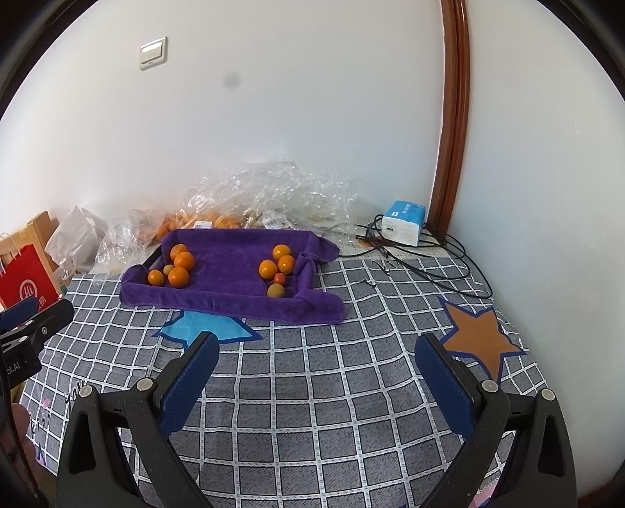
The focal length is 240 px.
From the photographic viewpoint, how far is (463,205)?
55.0 centimetres

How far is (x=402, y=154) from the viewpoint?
0.574 meters

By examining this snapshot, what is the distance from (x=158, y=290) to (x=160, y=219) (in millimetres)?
275

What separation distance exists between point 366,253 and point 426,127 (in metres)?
0.405

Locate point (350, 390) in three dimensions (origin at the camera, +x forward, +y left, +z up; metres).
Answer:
(0.251, -0.039, -0.143)

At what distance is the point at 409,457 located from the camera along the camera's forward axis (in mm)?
177

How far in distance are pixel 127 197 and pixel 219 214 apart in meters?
0.355

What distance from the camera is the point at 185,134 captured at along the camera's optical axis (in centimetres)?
49.0

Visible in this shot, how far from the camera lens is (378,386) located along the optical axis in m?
0.252

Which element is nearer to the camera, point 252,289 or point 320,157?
point 252,289

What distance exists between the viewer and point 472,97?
0.409 m

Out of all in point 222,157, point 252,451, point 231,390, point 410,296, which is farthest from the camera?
point 222,157

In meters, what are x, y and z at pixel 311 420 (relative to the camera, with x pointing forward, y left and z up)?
(0.219, 0.006, -0.164)

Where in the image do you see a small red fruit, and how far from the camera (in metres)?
(279, 278), 0.386 metres

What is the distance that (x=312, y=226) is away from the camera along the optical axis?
0.545 metres

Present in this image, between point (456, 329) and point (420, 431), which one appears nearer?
point (420, 431)

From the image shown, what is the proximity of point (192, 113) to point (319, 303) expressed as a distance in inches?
22.03

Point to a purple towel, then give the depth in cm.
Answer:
(234, 301), 32.7 cm

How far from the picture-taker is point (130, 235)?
17.35 inches
